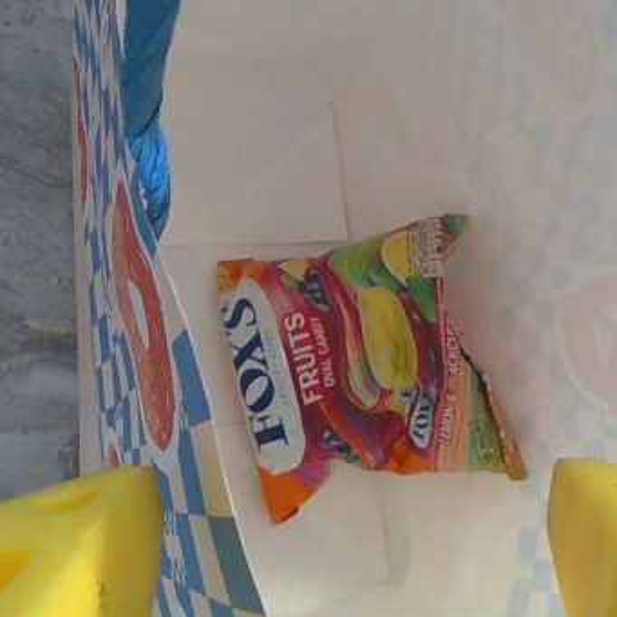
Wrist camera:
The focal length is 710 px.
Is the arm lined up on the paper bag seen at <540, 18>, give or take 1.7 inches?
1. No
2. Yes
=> 1.
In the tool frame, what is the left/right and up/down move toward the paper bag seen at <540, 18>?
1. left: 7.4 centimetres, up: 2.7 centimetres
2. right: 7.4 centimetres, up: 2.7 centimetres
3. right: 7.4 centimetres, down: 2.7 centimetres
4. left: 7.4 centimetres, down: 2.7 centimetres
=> 2.
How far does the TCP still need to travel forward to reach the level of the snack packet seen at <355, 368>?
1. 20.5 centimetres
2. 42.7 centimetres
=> 1.
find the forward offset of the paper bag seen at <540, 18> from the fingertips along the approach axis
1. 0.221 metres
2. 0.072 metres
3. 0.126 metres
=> 1.
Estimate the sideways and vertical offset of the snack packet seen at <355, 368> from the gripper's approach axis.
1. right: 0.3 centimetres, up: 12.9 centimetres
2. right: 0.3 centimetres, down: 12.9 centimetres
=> 2.
